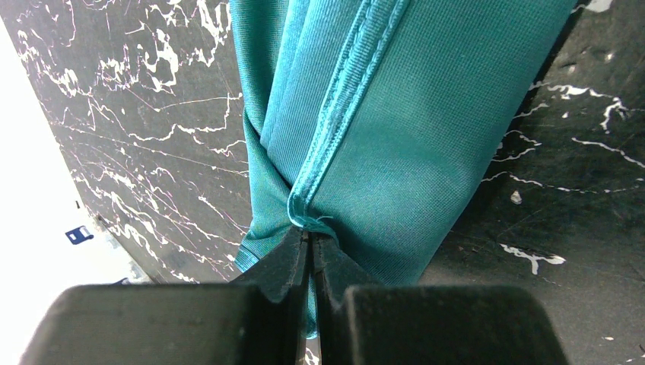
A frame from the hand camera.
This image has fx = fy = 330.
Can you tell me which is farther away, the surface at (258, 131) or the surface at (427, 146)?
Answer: The surface at (258, 131) is further away.
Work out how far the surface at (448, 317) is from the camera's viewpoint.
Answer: 3.2 cm or so.
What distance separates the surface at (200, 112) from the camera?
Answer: It's roughly 18.6 cm from the lens.
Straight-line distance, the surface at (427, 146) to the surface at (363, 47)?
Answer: 3.3 cm
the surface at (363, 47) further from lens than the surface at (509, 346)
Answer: Yep
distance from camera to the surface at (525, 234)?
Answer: The surface at (525, 234) sits about 9.7 cm away.
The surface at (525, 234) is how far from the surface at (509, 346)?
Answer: Around 8.0 cm.
